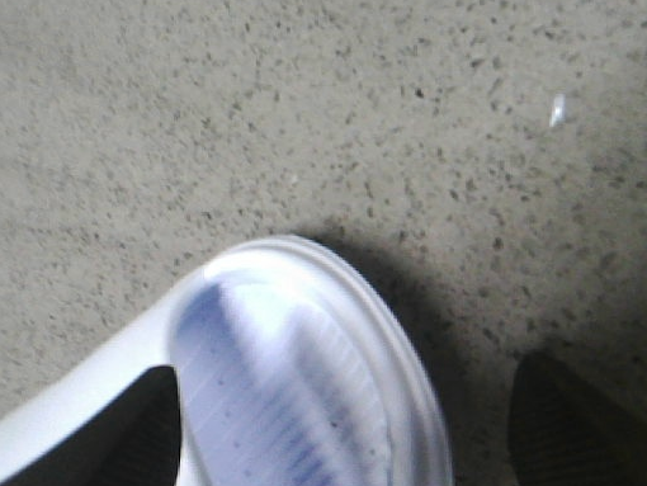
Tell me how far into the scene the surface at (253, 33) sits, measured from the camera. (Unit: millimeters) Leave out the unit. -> 214
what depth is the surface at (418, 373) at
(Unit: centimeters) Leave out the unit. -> 12.3
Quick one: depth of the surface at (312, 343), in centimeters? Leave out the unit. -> 15.0
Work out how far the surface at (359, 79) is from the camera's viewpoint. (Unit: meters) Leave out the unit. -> 0.179
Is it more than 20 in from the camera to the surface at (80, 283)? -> No.
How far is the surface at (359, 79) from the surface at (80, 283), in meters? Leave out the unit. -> 0.152
